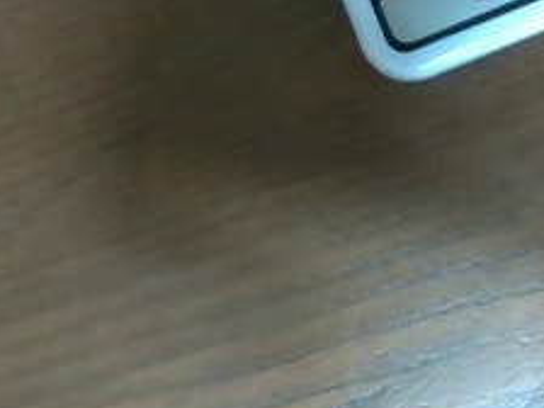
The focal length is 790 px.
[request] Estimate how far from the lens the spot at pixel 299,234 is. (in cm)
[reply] Close to 19.9 centimeters.
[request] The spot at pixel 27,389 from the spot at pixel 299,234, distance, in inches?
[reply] About 3.1 inches apart.
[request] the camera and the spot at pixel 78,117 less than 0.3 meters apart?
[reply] Yep.
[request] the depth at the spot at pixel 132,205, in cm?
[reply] 20.5 centimeters.
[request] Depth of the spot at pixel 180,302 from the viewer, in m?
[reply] Its depth is about 0.204 meters.
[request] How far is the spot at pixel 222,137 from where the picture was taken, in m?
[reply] It's roughly 0.202 meters from the lens.
